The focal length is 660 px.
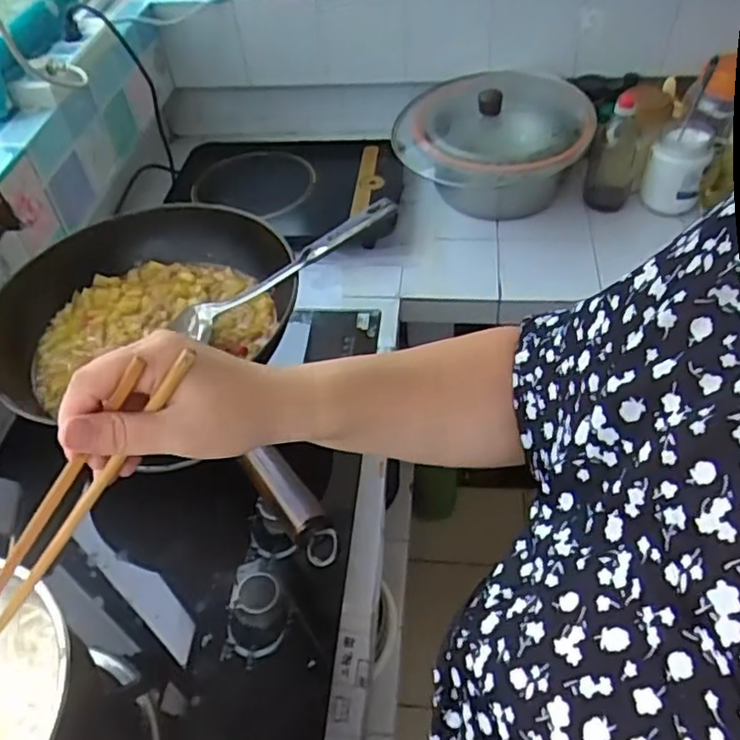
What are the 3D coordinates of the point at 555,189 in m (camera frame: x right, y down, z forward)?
(0.313, -0.305, 1.118)

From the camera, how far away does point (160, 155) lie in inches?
49.96

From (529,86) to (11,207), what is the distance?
0.805 metres

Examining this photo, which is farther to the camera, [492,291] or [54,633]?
[492,291]

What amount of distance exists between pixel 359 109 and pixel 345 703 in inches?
42.29

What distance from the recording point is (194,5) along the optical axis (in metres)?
1.237

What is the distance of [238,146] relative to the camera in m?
1.285

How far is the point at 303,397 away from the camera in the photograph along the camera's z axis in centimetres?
36.8

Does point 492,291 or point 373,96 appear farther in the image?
point 373,96

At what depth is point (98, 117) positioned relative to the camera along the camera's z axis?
3.338ft

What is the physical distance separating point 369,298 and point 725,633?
82.9 cm

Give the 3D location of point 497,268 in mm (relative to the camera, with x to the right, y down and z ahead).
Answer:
(199, -159, 1038)

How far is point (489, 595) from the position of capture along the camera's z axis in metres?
0.339

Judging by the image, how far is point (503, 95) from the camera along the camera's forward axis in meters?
1.059

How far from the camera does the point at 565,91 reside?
3.622ft

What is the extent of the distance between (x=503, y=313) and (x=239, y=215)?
43.0cm

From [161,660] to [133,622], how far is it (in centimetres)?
4.3

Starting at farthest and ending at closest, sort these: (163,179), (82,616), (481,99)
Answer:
(163,179) → (481,99) → (82,616)

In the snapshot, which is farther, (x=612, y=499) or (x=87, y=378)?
(x=87, y=378)

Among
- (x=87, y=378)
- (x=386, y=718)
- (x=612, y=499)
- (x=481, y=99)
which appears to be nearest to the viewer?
(x=612, y=499)

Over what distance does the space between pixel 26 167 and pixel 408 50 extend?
687 millimetres

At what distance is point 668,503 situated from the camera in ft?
0.850

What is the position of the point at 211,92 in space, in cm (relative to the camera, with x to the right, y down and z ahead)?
(-31.1, -54.4, 129.9)
